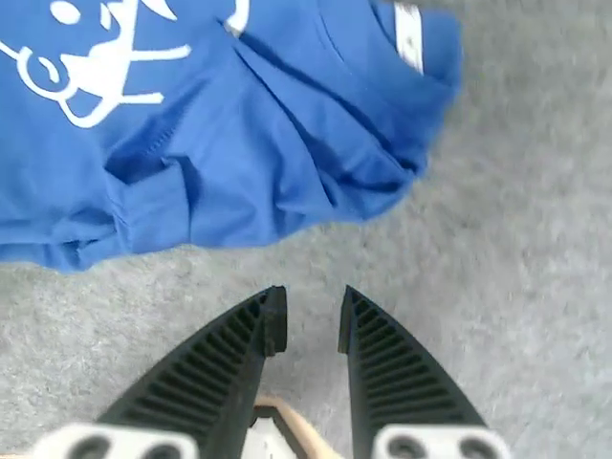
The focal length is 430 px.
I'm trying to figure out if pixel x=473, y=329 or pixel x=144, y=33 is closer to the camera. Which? Pixel x=144, y=33
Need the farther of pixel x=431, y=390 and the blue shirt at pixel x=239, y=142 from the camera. The blue shirt at pixel x=239, y=142
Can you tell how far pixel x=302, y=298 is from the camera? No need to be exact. 25 cm
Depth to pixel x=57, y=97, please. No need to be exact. 21 cm
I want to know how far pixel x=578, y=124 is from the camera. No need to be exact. 23 cm
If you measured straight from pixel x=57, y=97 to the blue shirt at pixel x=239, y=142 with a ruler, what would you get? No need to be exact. 9 cm
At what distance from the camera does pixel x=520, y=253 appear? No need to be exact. 25 cm
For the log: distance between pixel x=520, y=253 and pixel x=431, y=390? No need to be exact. 18 cm
